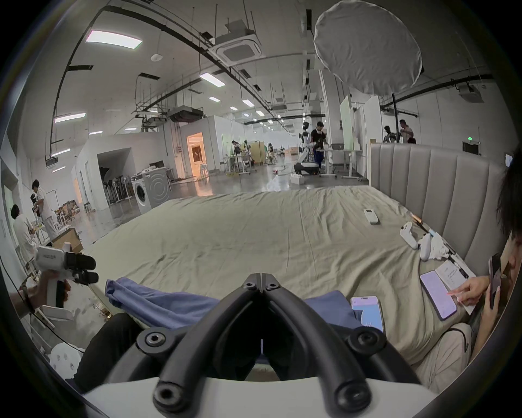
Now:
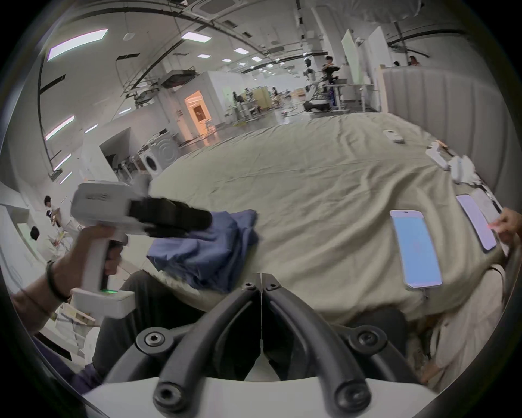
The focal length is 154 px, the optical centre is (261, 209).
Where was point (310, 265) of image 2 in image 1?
hidden
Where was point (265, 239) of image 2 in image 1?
hidden
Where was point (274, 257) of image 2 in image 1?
hidden
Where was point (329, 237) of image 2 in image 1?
hidden
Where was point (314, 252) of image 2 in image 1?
hidden
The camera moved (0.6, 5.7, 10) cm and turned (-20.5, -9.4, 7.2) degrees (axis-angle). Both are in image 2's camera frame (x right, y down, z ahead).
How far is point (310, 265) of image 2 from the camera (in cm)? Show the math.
In image 1: hidden, so can't triangulate
Estimated depth ~ 21.0 cm
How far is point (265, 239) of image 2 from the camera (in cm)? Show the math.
In image 1: hidden, so can't triangulate
Estimated depth ~ 27.6 cm
